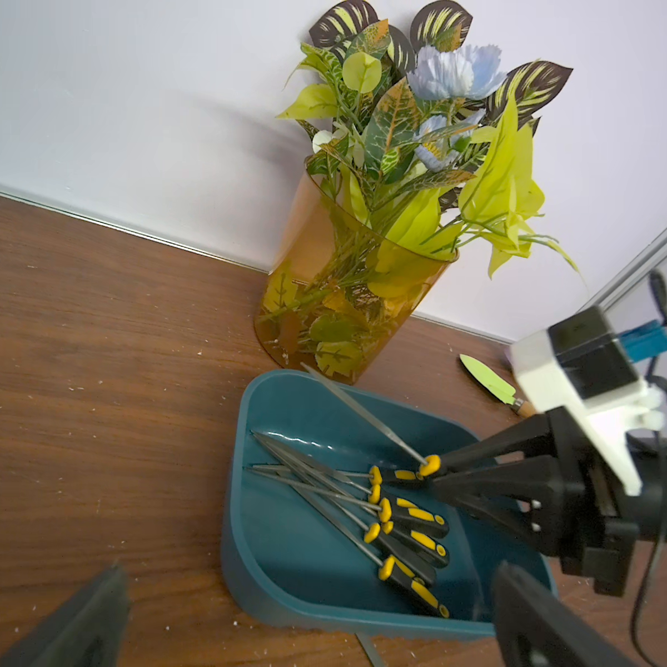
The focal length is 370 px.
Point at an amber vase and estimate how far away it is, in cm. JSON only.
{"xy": [351, 283], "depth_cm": 34.7}
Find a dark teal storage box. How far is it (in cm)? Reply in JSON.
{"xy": [299, 577], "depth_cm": 26.0}
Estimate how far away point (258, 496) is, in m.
0.29
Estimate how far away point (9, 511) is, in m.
0.21
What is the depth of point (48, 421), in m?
0.26
